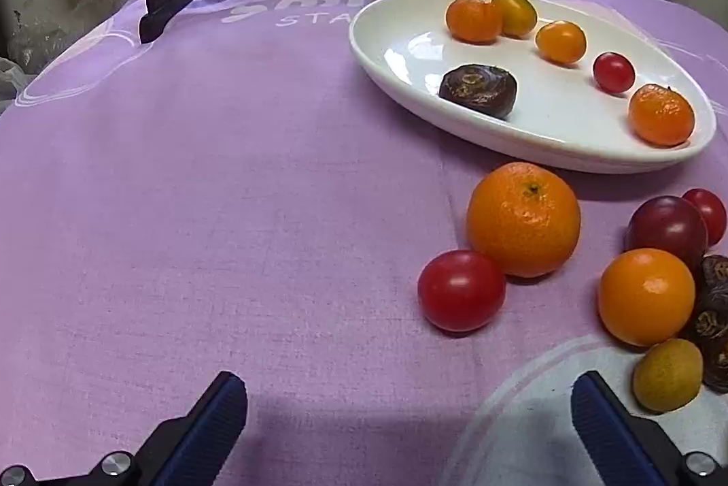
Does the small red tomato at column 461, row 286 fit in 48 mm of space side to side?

yep

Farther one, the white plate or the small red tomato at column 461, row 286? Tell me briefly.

The white plate, I'd say.

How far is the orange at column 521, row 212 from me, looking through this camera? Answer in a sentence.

I'd say 144 mm.

